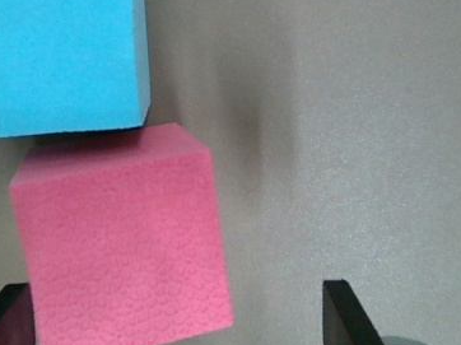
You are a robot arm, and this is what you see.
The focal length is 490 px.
the block @ (37, 4) depth (from camera) (centimeters): 14
left/right shift for the block @ (37, 4) (centimeters): left by 4
the block @ (37, 4) offset above or below gripper aim (wrist camera) (centimeters): up by 9
